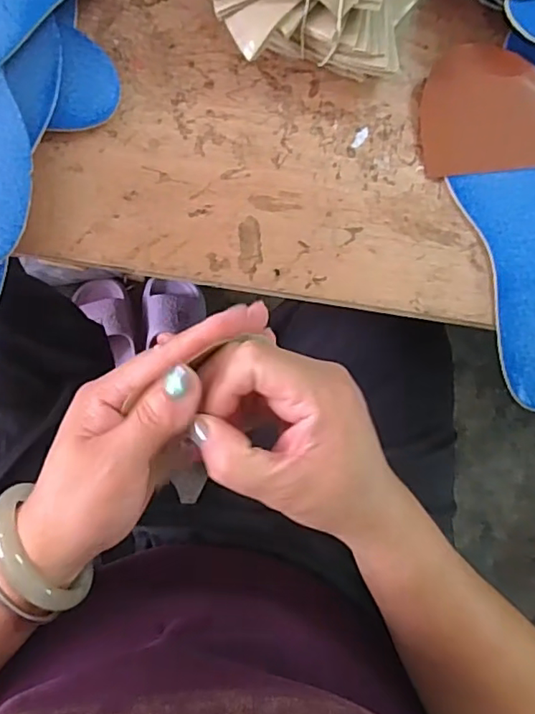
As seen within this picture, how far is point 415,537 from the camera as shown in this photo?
294 millimetres

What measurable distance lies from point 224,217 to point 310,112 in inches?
4.03

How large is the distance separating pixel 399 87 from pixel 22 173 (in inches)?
10.86

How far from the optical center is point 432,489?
0.527m

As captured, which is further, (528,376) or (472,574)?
(528,376)

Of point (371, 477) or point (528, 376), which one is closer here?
point (371, 477)

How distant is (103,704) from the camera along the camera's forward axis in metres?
0.216

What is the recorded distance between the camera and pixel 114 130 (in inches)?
14.47

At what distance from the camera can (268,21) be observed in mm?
353

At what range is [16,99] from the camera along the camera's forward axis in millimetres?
334

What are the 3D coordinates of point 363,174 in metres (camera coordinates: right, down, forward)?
(0.066, -0.130, 0.401)

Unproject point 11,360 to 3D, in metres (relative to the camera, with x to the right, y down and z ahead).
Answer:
(-0.240, 0.003, 0.500)

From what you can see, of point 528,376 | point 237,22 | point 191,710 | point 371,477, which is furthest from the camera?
point 528,376

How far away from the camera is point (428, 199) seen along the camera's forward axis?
40.9 cm

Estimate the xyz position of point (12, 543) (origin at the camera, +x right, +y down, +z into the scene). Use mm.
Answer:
(-128, 93, 267)

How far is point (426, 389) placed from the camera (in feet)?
1.836

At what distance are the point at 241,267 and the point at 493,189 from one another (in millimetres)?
189

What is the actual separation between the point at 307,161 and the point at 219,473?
0.245 meters

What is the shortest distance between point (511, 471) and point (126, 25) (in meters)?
1.071

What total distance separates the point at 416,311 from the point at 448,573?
170mm

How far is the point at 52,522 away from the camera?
10.17 inches

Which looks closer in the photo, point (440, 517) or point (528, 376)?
point (528, 376)

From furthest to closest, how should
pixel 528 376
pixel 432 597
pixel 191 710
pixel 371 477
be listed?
pixel 528 376 > pixel 432 597 > pixel 371 477 > pixel 191 710
